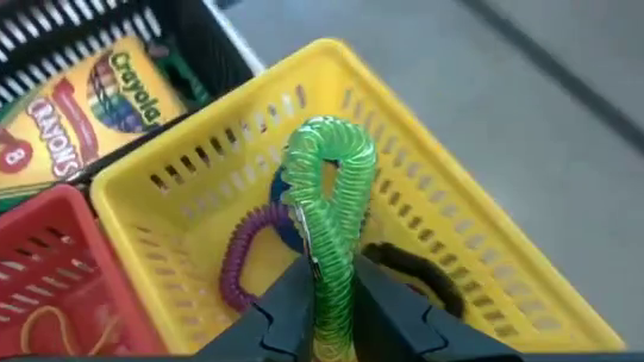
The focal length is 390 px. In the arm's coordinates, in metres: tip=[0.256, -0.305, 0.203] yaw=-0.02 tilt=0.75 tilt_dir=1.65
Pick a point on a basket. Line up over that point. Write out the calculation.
Basket: at (493, 255)
Spot straight below the gripper: (337, 278)
Offset right in the image ≈ 0.056 m
Offset up in the image ≈ 0.013 m
Image right, in the arm's axes = (cos(yaw), sin(yaw)) = (cos(-0.02), sin(-0.02)) = (1.000, -0.020)
Image up, in the arm's axes = (-sin(yaw), cos(yaw)) = (0.020, 1.000)
Move = offset right * image right + offset up * image up = 0.056 * (1.000, -0.020) + 0.013 * (0.020, 1.000) = (0.056, 0.012) m
New position = tip + move = (0.256, -0.305) + (0.056, 0.012) = (0.312, -0.293) m
Distance to move = sqrt(0.056^2 + 0.012^2) = 0.057 m
Lined up before the move (within 0.02 m)? 0.057 >= 0.02, so no
